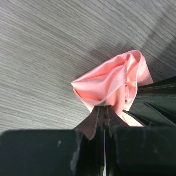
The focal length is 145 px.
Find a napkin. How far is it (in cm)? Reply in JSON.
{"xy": [110, 82], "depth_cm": 13.3}
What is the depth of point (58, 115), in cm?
16.4
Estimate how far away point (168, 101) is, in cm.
13.3
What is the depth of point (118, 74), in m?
0.131
